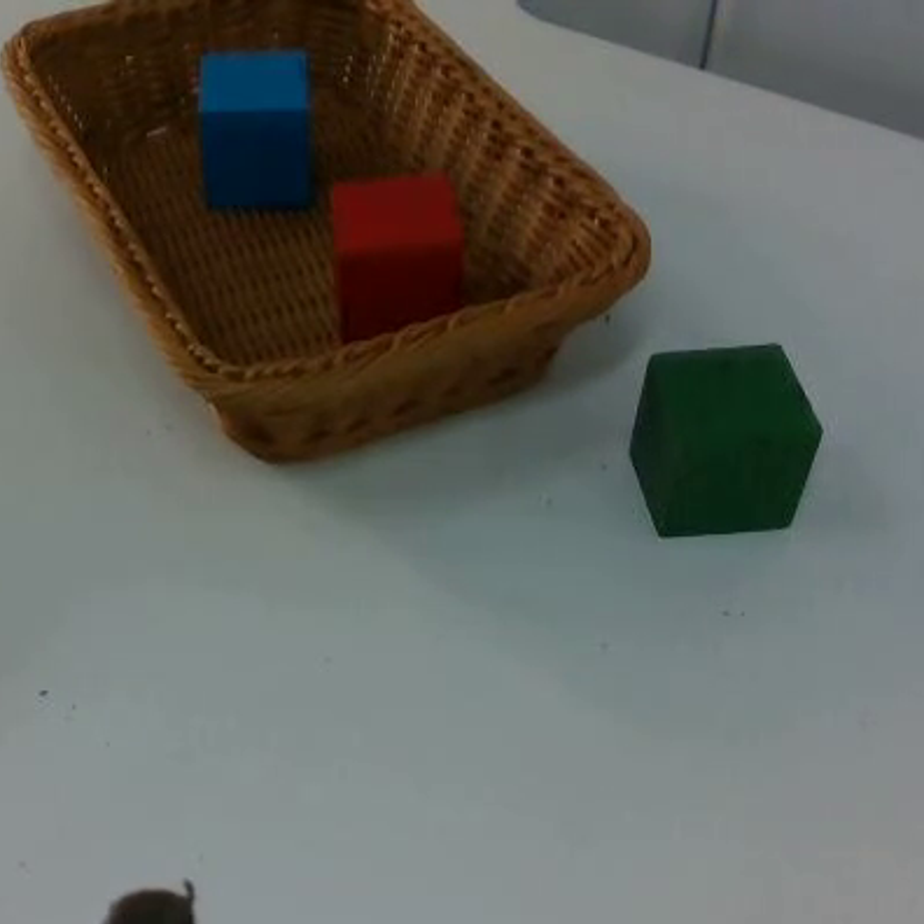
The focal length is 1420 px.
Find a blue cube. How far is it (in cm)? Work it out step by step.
Position in the image: (255, 92)
Endpoints: (255, 52), (255, 206)
Apparent size = 206 - 52 = 154 px
True size ~ 6.8 cm
Distance = focal length * true size / apparent size = 1420 * 6.8 / 154 = 62.7 cm
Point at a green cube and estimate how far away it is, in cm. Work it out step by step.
Position in the image: (729, 430)
Endpoints: (630, 448), (819, 433)
Apparent size = sqrt((819 - 630)**2 + (448 - 433)**2) = 190 px
True size ~ 7.2 cm
Distance = focal length * true size / apparent size = 1420 * 7.2 / 190 = 53.8 cm
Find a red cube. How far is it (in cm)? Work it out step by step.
Position in the image: (395, 227)
Endpoints: (337, 261), (462, 251)
Apparent size = sqrt((462 - 337)**2 + (261 - 251)**2) = 125 px
True size ~ 5.0 cm
Distance = focal length * true size / apparent size = 1420 * 5.0 / 125 = 56.8 cm
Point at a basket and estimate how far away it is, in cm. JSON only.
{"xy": [229, 290], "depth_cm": 63.1}
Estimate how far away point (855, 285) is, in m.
0.630
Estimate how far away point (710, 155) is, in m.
0.702
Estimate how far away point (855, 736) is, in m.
0.472
